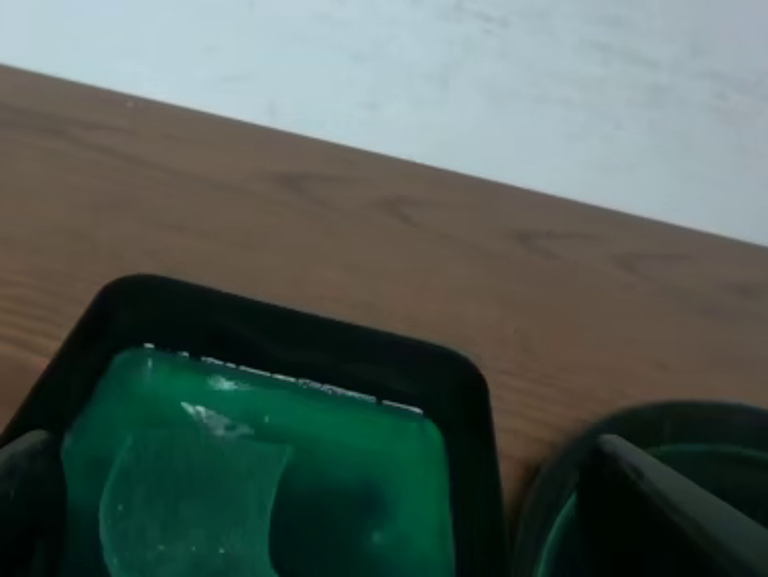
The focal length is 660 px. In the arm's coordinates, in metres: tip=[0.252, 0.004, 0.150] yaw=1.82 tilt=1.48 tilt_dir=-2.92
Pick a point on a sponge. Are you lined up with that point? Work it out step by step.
Sponge: pixel (177, 510)
Spot straight below the gripper: below the image
Gap right in the image ≈ -0.021 m
Gap up in the image ≈ 0.085 m
Image right, in the arm's axes = (cos(yaw), sin(yaw)) = (cos(1.82), sin(1.82)) = (-0.247, 0.969)
Image up, in the arm's axes = (-sin(yaw), cos(yaw)) = (-0.969, -0.247)
Move = gap right · image right + gap up · image up = -0.021 · (-0.247, 0.969) + 0.085 · (-0.969, -0.247) = (-0.077, -0.041) m
New position = tip + move = (0.252, 0.004) + (-0.077, -0.041) = (0.175, -0.037) m
Length of the move = √((-0.077)² + (-0.041)²) = 0.087 m
Lined up (within 0.02 m)? 0.087 ≥ 0.02, so no
